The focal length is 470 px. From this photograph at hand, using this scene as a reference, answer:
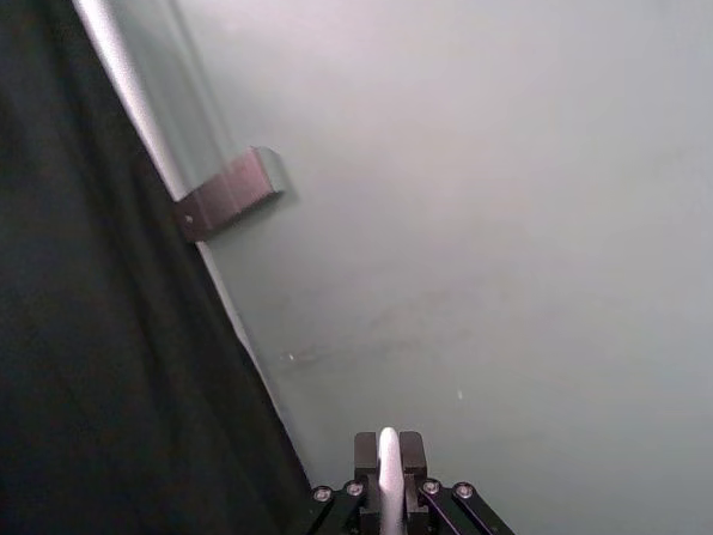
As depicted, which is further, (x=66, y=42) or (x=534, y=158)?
(x=66, y=42)

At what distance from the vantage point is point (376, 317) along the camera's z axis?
829mm

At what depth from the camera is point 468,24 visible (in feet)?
2.101

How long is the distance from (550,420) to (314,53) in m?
0.689

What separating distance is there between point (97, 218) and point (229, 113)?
1.090ft

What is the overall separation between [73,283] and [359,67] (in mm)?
647

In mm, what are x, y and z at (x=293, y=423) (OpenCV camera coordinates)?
(-133, 331, 998)

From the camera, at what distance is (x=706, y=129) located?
1.771 ft

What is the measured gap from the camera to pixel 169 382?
937 millimetres

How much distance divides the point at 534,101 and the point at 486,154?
3.63 inches

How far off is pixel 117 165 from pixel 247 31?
381 millimetres

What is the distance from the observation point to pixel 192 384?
3.137 ft

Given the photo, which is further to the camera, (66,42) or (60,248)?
(66,42)

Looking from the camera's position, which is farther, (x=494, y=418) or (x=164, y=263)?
(x=164, y=263)

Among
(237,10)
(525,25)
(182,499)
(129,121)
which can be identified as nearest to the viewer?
(525,25)

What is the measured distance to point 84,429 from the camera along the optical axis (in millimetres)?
844

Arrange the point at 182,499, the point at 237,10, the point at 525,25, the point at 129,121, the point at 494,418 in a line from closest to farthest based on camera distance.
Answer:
the point at 525,25, the point at 494,418, the point at 237,10, the point at 182,499, the point at 129,121

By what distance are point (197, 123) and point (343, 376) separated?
0.573 metres

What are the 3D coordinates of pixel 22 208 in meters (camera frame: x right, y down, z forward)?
(-0.607, -0.106, 0.847)

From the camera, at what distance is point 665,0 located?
1.745 ft

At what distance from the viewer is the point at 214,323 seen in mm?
968

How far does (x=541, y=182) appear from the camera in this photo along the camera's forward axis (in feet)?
2.104

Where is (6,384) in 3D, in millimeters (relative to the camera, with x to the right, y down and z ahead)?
(-589, 198, 784)
